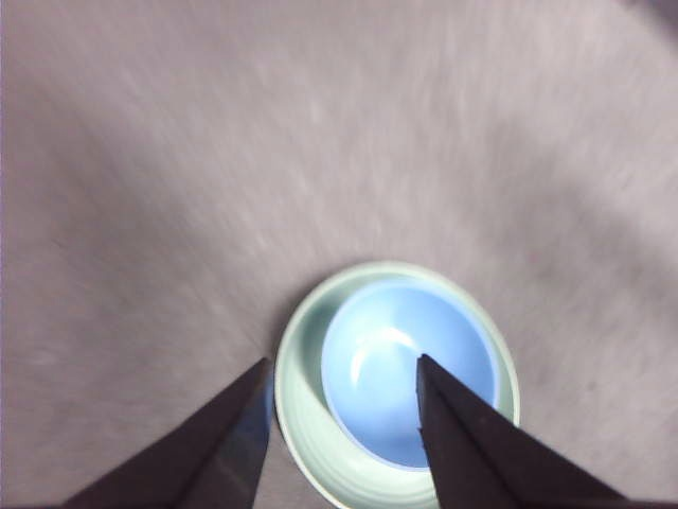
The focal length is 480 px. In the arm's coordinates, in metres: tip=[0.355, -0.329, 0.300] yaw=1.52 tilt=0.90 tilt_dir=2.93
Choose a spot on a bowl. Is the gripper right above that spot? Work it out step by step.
Bowl: pixel (408, 366)
Spot straight below the gripper: (272, 480)
Error right in the image ≈ 0.109 m
Error up in the image ≈ 0.090 m
Image right, in the arm's axes = (cos(yaw), sin(yaw)) = (cos(1.52), sin(1.52)) = (0.051, 0.999)
Image up, in the arm's axes = (-sin(yaw), cos(yaw)) = (-0.999, 0.051)
Move = error right × image right + error up × image up = 0.109 × (0.051, 0.999) + 0.090 × (-0.999, 0.051) = (-0.084, 0.113) m
Goal = tip + move = (0.355, -0.329) + (-0.084, 0.113) = (0.271, -0.216) m
Length of the move = √((-0.084)² + 0.113²) = 0.141 m
Lined up (within 0.02 m)? 0.141 ≥ 0.02, so no
